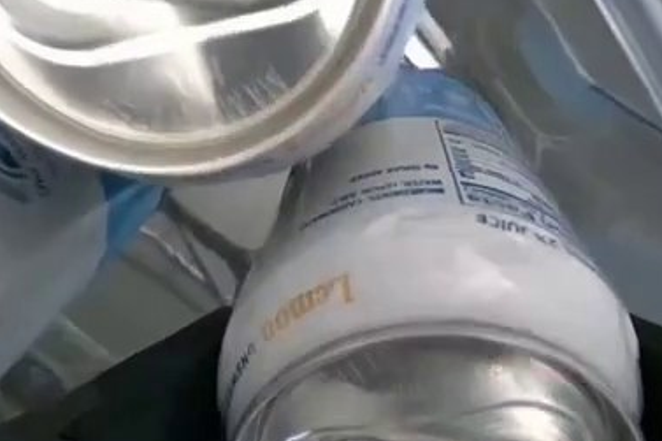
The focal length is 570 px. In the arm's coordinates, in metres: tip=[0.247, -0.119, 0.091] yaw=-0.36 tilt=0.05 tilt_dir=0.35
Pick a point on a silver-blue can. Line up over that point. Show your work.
Silver-blue can: pixel (432, 431)
Spot straight below the gripper: (418, 324)
Gap right in the picture ≈ -0.003 m
Gap up in the picture ≈ 0.004 m
Picture right, in the arm's axes = (cos(yaw), sin(yaw)) = (cos(-0.36), sin(-0.36)) = (0.936, -0.352)
Picture up, in the arm's axes = (-sin(yaw), cos(yaw)) = (0.352, 0.936)
Move = gap right × picture right + gap up × picture up = -0.003 × (0.936, -0.352) + 0.004 × (0.352, 0.936) = (-0.001, 0.005) m
Goal = tip + move = (0.247, -0.119) + (-0.001, 0.005) = (0.246, -0.114) m
Distance to move = √((-0.001)² + 0.005²) = 0.005 m
Lined up before the move (within 0.02 m)? 0.005 < 0.02, so yes
